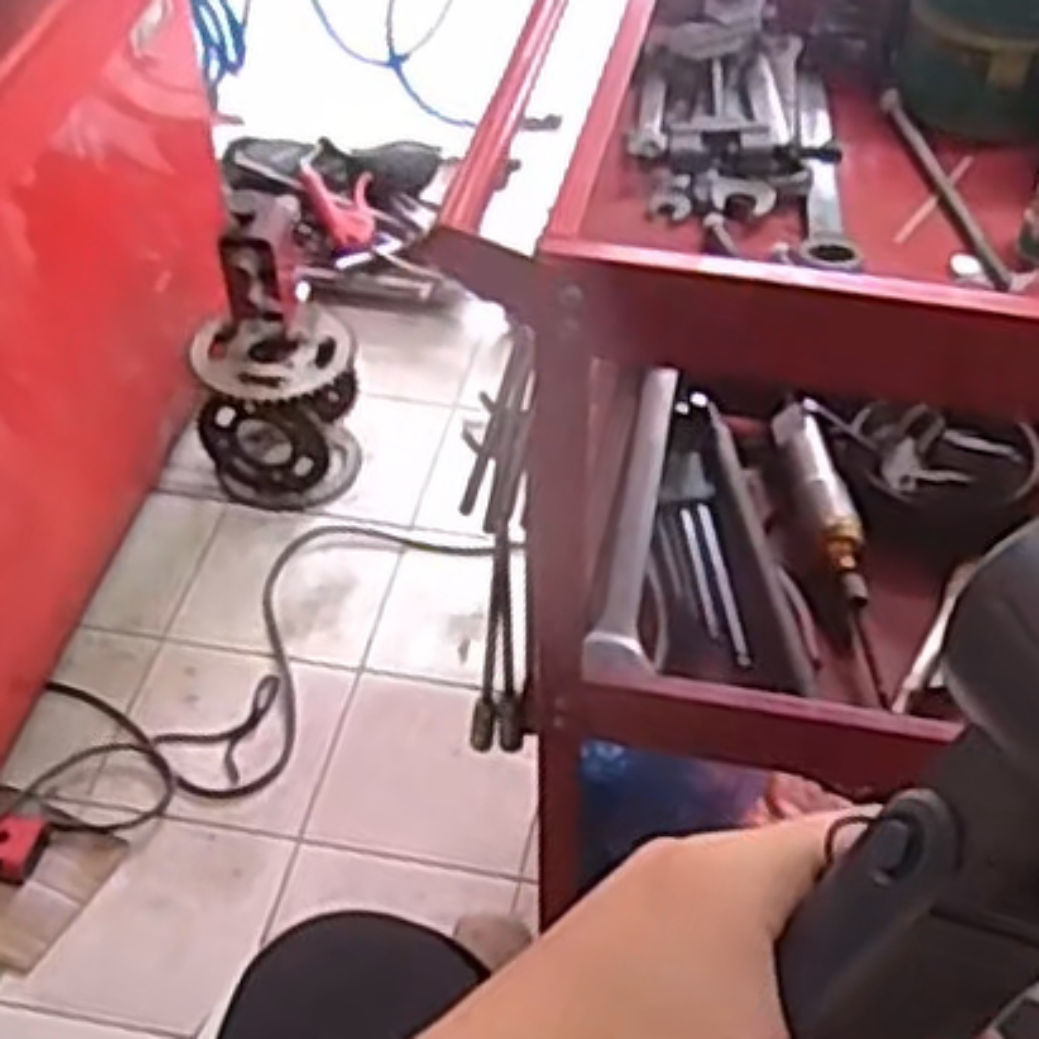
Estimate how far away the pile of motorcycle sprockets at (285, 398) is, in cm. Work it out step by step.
Edge pixels: (300, 310), (300, 512)
Physical size ≈ 21.3 cm
Size in pixels = 512 − 310 = 202 px
Focal length ≈ 1510 px
Distance = focal length × physical size ÷ size in pixels = 1510 × 21.3 ÷ 202 = 159.2 cm
